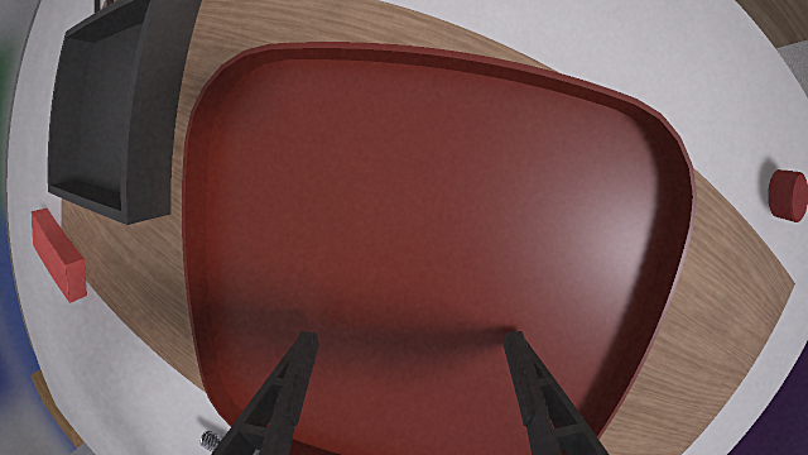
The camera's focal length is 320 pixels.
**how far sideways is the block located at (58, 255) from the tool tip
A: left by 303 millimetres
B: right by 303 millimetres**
A

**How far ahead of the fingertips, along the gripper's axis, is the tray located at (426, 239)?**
19 millimetres

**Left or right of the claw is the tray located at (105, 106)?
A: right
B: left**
B

